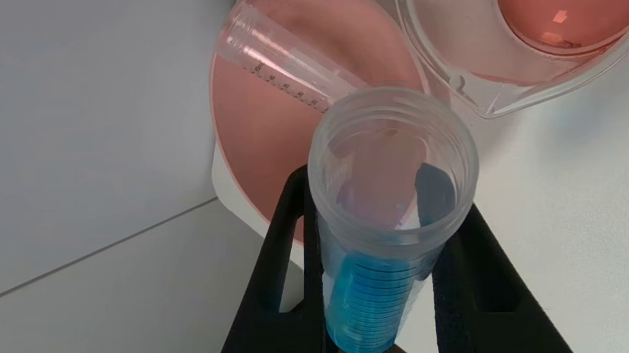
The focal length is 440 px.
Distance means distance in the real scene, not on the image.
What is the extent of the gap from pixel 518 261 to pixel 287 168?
16.3cm

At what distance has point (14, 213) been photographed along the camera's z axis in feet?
0.945

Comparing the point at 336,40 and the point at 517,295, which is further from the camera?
the point at 336,40

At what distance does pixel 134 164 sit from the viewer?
0.347 metres

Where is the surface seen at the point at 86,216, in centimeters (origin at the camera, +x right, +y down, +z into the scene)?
(-17.1, 3.0, 33.5)

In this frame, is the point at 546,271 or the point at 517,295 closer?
the point at 517,295

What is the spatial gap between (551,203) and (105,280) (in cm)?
35.9

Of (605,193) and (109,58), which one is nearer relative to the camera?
(605,193)

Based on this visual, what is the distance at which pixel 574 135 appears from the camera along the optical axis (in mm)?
230

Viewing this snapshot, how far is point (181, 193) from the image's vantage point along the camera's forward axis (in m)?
0.410

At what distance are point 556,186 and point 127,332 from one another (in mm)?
424

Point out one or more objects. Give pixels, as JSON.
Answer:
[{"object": "clear beaker", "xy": [449, 34]}, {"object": "clear empty tube", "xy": [286, 64]}]

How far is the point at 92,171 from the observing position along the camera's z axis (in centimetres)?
31.9

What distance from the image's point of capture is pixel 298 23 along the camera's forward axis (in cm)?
26.1

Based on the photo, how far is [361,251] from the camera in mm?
94

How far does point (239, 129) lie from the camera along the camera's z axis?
0.291 meters

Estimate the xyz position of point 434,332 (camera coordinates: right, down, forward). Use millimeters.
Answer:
(94, 123, 335)

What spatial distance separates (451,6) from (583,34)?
0.066 meters
